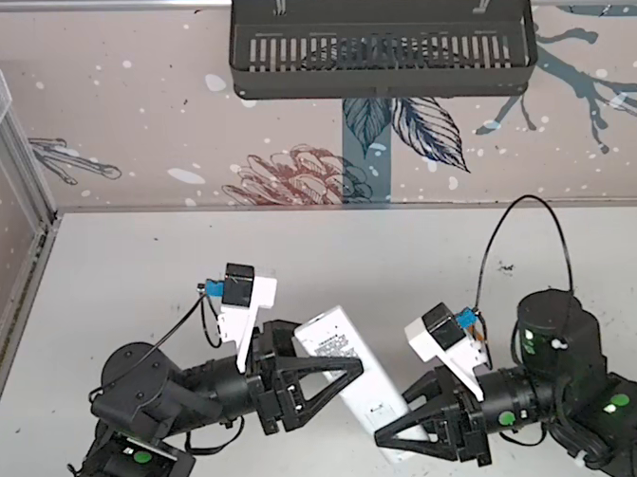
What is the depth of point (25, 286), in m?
1.220
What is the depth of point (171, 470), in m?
0.613
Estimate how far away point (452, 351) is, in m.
0.633
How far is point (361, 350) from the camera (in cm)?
63.6
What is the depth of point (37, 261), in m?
1.258
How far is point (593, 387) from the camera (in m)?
0.635
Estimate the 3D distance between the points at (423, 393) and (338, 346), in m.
0.110
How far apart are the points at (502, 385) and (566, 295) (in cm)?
10.5
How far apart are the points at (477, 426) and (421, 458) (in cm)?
33.3
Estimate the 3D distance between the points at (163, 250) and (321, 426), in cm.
67.2
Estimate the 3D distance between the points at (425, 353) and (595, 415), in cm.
15.7
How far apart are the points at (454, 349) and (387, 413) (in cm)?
9.2
